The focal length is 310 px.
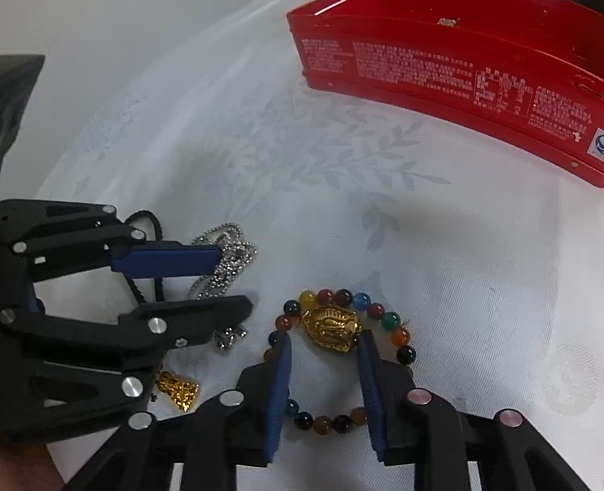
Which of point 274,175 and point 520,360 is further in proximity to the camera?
point 274,175

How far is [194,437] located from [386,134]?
0.184m

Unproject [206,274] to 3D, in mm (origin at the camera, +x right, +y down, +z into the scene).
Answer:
(-51, 15, 158)

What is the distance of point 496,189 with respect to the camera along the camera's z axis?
0.457 feet

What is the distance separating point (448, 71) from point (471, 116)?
33 millimetres

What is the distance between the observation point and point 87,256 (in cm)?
12.0

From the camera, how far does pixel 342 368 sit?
0.119m

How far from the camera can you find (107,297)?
181 mm

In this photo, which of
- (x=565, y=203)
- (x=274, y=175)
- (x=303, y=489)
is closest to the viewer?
(x=303, y=489)

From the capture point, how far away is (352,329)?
120 mm

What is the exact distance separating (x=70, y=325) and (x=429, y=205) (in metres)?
0.163

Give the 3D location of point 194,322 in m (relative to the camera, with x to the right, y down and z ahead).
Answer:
(-0.043, 0.030, 0.116)

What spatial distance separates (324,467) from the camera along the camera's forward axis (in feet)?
0.325

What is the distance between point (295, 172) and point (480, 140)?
0.384 feet

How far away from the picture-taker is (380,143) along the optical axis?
177mm

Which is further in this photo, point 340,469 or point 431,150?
point 431,150

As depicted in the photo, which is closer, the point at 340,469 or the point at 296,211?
the point at 340,469

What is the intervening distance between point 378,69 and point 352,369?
0.591 ft

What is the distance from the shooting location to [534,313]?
0.339 ft

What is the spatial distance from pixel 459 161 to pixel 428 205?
0.039m

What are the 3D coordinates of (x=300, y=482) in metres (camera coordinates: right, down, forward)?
(-0.002, 0.096, 0.098)

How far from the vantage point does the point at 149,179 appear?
0.765ft

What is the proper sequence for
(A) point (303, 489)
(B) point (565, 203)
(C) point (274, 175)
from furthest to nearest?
(C) point (274, 175) > (B) point (565, 203) > (A) point (303, 489)
